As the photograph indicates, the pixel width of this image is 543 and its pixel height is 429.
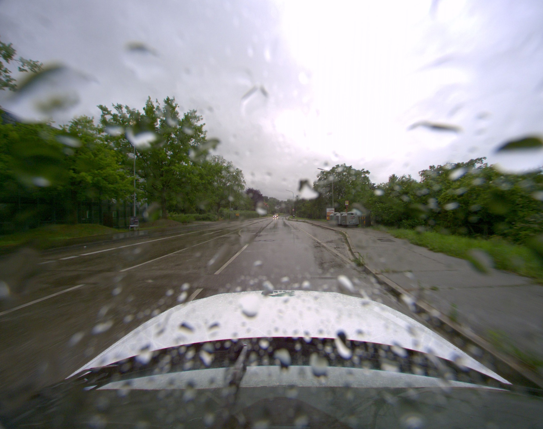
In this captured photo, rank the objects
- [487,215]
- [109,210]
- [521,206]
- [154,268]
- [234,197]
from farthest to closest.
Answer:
[234,197] → [109,210] → [487,215] → [521,206] → [154,268]

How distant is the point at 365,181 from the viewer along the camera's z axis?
40.9 meters

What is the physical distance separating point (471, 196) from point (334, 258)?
38.8ft

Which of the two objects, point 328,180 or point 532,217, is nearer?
point 532,217

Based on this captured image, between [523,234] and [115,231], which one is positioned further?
[115,231]

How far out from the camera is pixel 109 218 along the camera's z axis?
22832 mm

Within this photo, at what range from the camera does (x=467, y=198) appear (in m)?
12.8

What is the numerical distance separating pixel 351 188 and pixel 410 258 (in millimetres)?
31377

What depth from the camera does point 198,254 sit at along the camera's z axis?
7812mm

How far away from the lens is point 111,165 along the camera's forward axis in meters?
14.7

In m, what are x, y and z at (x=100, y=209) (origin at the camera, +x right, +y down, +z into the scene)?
(-22.11, -0.47, 25.65)

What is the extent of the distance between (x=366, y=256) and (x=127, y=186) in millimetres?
17790

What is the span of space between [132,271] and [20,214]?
72.6 ft

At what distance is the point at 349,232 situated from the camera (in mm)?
15637

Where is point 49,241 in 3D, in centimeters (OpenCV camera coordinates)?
(-1269, 157, 1144)

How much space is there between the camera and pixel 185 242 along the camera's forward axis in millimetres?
11152

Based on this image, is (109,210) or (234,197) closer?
(109,210)

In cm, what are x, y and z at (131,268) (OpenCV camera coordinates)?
(-420, 158, 595)

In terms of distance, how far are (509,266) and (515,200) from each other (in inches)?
334

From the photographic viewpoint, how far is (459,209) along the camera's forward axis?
1302 centimetres

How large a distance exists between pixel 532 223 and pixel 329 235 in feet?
30.8

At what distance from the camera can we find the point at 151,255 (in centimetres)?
789

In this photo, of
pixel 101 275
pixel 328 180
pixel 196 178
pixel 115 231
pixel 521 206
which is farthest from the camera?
pixel 328 180
